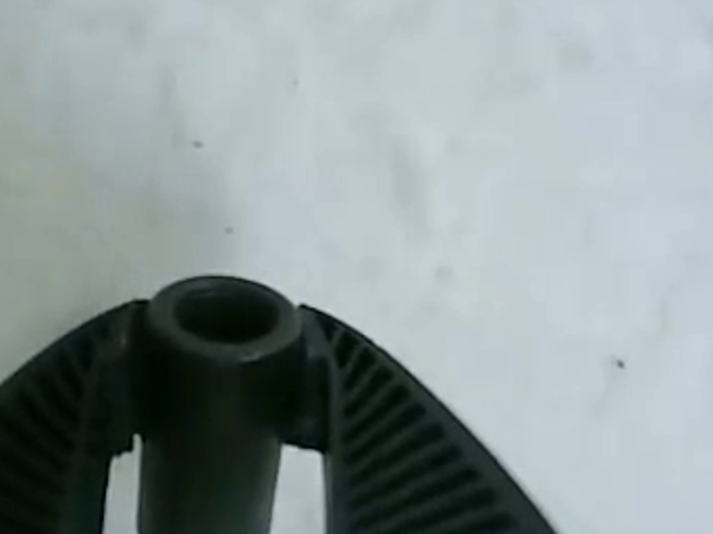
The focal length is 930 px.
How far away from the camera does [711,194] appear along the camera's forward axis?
0.158m

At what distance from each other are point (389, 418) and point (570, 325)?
5.8 cm

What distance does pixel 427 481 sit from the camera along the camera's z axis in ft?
0.329

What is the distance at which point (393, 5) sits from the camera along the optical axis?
5.70 inches

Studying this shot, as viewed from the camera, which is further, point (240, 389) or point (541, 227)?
point (541, 227)

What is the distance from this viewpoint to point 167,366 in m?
0.117

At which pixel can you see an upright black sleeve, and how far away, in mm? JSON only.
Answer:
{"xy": [213, 451], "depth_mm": 121}

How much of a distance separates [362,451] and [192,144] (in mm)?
60

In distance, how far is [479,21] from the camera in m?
0.148

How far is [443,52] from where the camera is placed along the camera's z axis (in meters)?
0.147

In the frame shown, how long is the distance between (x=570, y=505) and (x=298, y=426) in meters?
0.062

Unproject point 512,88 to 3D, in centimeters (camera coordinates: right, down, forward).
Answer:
(2.4, -2.8, 15.0)

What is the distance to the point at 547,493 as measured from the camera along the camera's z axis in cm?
16.1

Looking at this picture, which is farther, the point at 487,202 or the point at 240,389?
the point at 487,202

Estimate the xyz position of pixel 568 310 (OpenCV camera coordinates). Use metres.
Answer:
(0.034, 0.007, 0.157)

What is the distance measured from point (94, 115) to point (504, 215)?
2.61 inches

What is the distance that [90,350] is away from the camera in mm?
119
